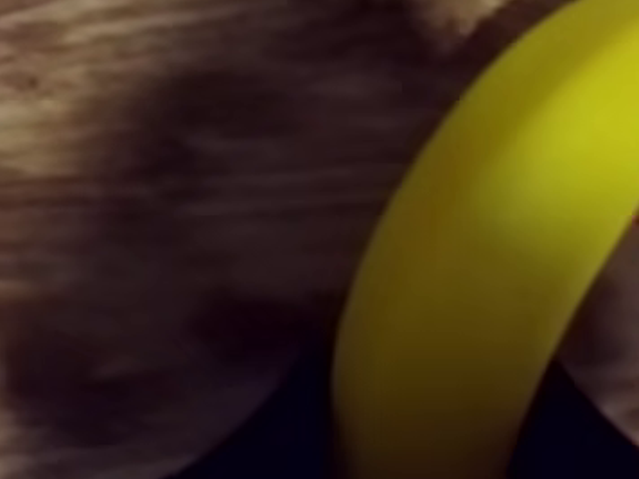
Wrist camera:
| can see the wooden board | 1 |
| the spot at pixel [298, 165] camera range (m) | 0.12 |
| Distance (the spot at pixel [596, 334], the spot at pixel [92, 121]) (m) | 0.10 |
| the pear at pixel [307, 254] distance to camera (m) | no pear in this image |
